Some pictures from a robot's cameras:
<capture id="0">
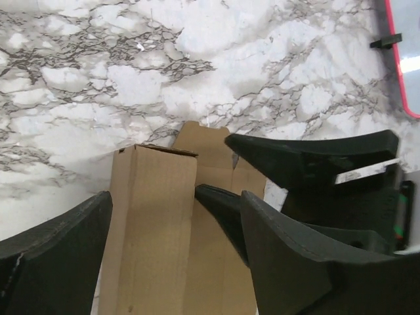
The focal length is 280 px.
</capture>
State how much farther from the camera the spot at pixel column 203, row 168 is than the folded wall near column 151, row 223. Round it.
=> 0.12 metres
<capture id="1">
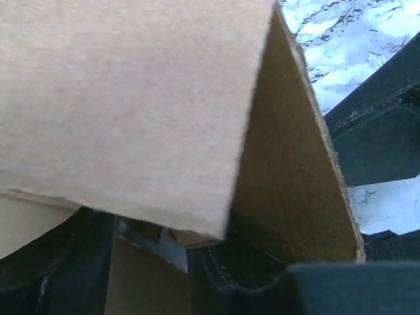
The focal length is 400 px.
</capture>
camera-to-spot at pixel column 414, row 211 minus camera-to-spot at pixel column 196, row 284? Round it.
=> 0.12 metres
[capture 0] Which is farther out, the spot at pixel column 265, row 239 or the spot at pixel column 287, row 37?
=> the spot at pixel column 287, row 37
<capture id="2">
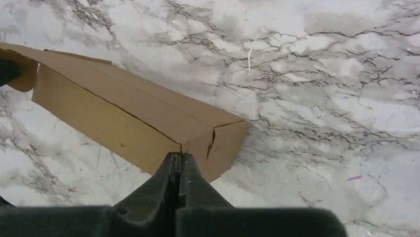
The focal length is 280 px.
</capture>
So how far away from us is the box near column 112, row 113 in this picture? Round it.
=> 0.20 metres
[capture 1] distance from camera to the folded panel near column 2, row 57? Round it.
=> 0.06 metres
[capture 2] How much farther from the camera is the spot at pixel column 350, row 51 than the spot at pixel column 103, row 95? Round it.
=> 0.04 metres
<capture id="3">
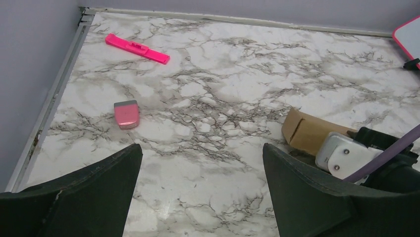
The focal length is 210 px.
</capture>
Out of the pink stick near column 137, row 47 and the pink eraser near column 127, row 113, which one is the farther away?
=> the pink stick
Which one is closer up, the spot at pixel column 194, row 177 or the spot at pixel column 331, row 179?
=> the spot at pixel column 331, row 179
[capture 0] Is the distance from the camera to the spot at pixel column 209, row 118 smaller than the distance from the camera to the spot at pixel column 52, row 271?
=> no
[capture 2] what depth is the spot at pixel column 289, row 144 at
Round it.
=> 0.26 metres
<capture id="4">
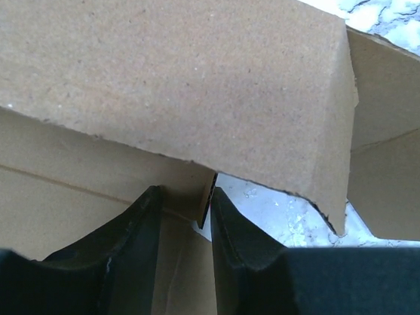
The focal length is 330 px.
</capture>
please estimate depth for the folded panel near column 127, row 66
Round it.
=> 0.06 metres
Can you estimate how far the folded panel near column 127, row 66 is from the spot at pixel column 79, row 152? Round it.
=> 0.10 metres
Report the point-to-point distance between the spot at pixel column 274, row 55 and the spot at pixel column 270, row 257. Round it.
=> 0.04 metres
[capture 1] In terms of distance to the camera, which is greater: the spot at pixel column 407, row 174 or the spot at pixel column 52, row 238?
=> the spot at pixel column 407, row 174
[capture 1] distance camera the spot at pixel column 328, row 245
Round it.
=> 0.10 metres
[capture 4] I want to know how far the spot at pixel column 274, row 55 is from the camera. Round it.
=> 0.06 metres
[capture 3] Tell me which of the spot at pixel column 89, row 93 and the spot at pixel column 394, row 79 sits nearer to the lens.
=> the spot at pixel column 89, row 93
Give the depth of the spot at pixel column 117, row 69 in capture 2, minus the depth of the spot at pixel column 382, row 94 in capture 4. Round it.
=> 0.20 metres
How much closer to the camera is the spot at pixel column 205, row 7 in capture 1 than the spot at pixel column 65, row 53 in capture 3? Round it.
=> 0.47 metres
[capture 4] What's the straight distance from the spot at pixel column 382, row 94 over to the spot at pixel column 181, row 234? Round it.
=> 0.10 metres
